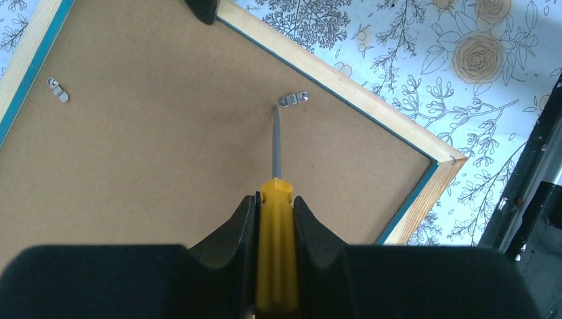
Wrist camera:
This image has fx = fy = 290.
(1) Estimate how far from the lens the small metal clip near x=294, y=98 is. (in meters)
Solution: That's 0.232 m.
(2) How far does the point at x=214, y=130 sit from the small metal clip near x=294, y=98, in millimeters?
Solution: I'd say 71 mm.
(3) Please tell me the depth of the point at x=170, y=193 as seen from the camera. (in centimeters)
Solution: 24.9 cm or so.
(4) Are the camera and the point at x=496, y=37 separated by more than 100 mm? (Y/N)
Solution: Y
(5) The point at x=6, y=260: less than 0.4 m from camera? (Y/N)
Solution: Y
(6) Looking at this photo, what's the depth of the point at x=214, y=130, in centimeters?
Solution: 24.3 cm.
